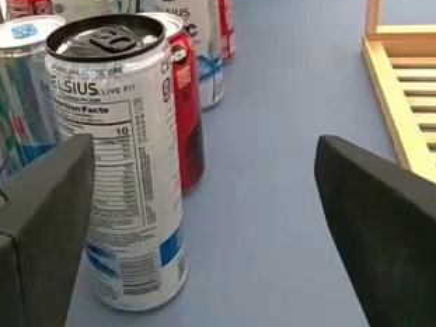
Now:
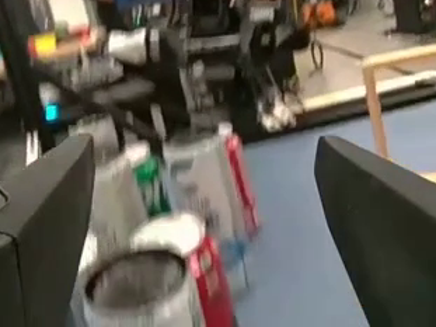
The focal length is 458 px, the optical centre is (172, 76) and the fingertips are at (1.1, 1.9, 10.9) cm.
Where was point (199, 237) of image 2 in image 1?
[176, 30]
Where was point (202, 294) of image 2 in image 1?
[173, 84]
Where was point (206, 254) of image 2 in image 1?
[181, 46]
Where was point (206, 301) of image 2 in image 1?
[176, 90]
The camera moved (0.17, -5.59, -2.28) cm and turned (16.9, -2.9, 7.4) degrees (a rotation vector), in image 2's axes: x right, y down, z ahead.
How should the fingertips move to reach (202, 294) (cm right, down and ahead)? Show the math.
Same point in image 1: (173, 84)
Lens distortion: small
Corrected for the turn = (173, 84) rotated by (-16.9, 2.9, -7.4) degrees = (207, 222)
Disparity in y = 222 - 294 = -72 px
Pixels from centre = 222 - 76 = 146 px
Depth = (focal length * move down - pixels from centre * move ahead) / disparity = (458 * (-5.59) - 146 * (-2.28)) / (-72) = (-2560.22 - (-332.88)) / (-72) = -2227.34 / (-72) = 30.9 cm
Right of the camera = (x - centre x) * depth / focal length = (202 - 172) * 30.9 / 458 = 2.0 cm
Down from the camera = (y - centre y) * depth / focal length = (294 - 76) * 30.9 / 458 = 14.7 cm
Offset = (right, down, depth) - fingertips = (2.0, 14.7, 30.9) - (1.1, 1.9, 10.9) = (0.9, 12.8, 20.0) cm
Is that point where the fingertips would close? no
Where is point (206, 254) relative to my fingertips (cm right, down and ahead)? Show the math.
Same point in image 1: (181, 46)
Lens distortion: small
Corrected for the turn = (181, 46) rotated by (-16.9, 2.9, -7.4) degrees = (210, 180)
Disparity in y = 180 - 254 = -74 px
Pixels from centre = 180 - 76 = 104 px
Depth = (focal length * move down - pixels from centre * move ahead) / disparity = (458 * (-5.59) - 104 * (-2.28)) / (-74) = (-2560.22 - (-237.12)) / (-74) = -2323.1 / (-74) = 31.4 cm
Right of the camera = (x - centre x) * depth / focal length = (206 - 172) * 31.4 / 458 = 2.3 cm
Down from the camera = (y - centre y) * depth / focal length = (254 - 76) * 31.4 / 458 = 12.2 cm
Offset = (right, down, depth) - fingertips = (2.3, 12.2, 31.4) - (1.1, 1.9, 10.9) = (1.2, 10.3, 20.5) cm
Is that point where the fingertips would close? no
